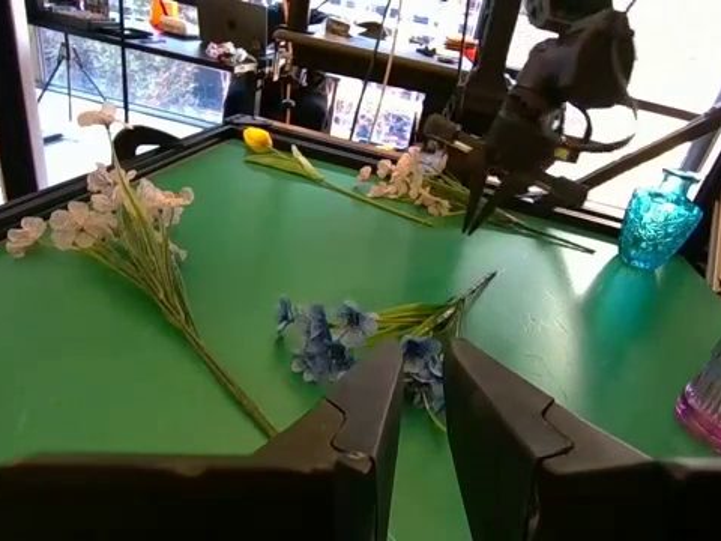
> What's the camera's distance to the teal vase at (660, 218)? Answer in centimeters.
63.3
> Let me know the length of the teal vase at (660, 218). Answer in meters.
0.137
